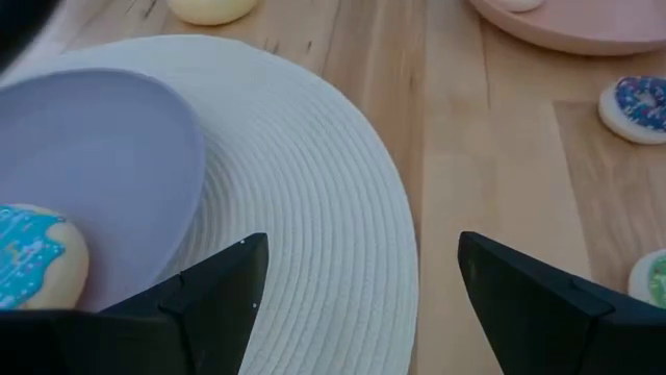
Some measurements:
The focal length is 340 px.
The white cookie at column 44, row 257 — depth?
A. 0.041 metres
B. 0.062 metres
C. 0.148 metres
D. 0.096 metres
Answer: C.
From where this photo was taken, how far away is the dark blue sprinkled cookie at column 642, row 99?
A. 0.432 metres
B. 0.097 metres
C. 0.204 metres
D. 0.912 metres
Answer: C.
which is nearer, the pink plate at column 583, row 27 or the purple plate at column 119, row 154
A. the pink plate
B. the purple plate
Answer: B.
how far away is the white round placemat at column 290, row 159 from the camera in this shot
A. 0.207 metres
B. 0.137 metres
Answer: A.
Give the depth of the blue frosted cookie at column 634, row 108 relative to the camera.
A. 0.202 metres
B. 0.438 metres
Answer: A.
